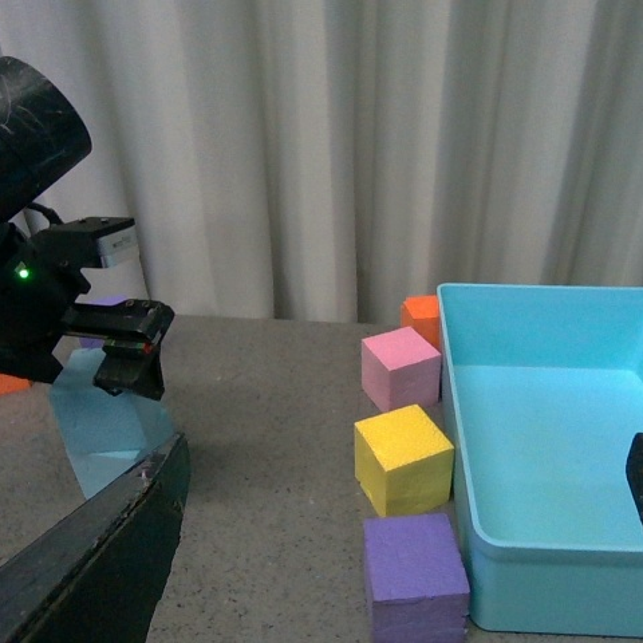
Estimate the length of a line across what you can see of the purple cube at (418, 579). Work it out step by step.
Physical size ≈ 5.9 cm
Endpoints: (367, 584), (465, 576)
Size in the image = √((465 - 367)² + (584 - 576)²) = 98 px
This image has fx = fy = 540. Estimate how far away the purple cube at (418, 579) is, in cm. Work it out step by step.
Depth = focal length × physical size / size in the image = 540 × 5.9 / 98 = 32.5 cm
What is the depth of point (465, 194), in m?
0.673
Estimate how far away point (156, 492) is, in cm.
8.3
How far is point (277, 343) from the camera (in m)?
0.661
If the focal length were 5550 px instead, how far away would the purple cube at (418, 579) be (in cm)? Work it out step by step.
Depth = focal length × physical size / size in the image = 5550 × 5.9 / 98 = 334.1 cm
